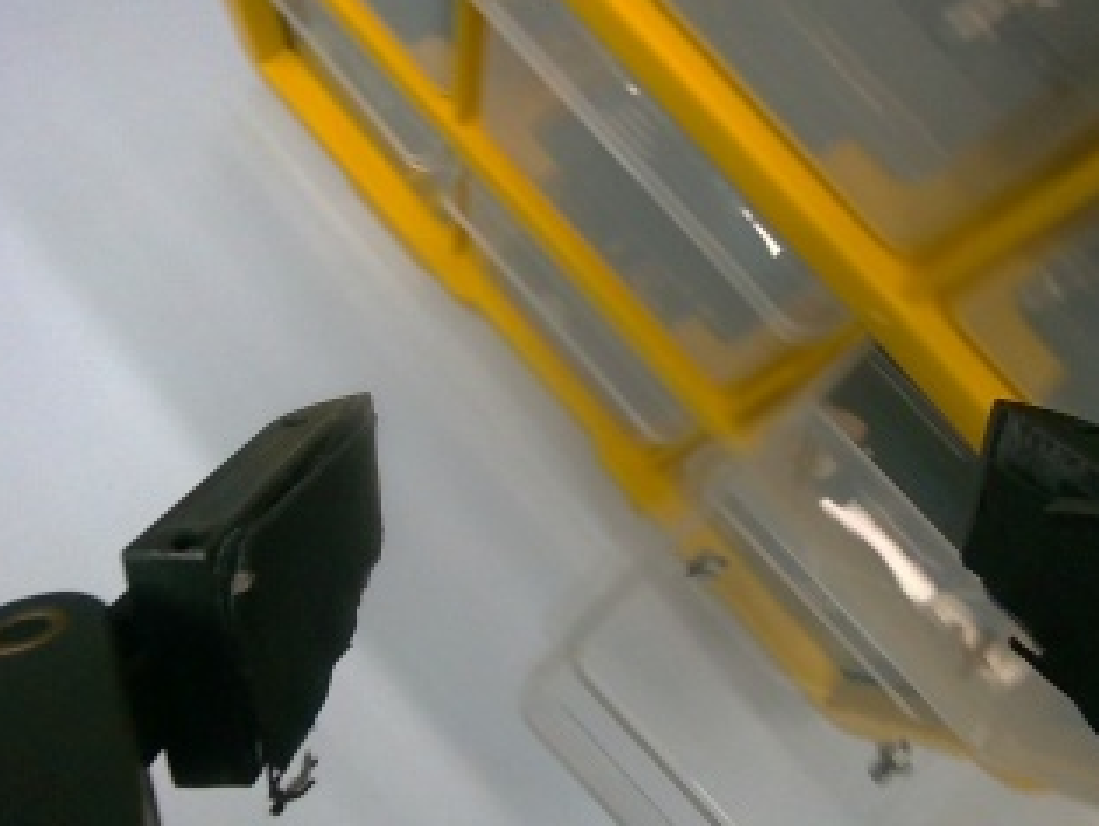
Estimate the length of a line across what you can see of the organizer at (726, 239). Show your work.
Real size ≈ 10.5 cm
Edges: (496, 35), (781, 348)
Size in the image = √((781 − 496)² + (348 − 35)²) = 423 px
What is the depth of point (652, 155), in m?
0.156
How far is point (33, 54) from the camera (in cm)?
33.7
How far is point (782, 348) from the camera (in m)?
0.180
